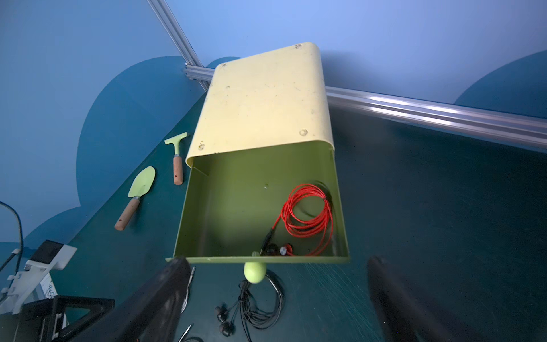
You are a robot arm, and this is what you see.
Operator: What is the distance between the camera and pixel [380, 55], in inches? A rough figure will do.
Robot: 15 inches
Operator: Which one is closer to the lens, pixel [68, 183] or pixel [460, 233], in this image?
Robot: Pixel [460, 233]
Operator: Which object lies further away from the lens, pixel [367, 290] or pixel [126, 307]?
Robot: Pixel [367, 290]
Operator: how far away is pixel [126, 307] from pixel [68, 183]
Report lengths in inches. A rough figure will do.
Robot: 28 inches
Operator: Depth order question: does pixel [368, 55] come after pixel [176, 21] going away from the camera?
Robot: No
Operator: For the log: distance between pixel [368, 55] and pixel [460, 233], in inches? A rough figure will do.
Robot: 13 inches
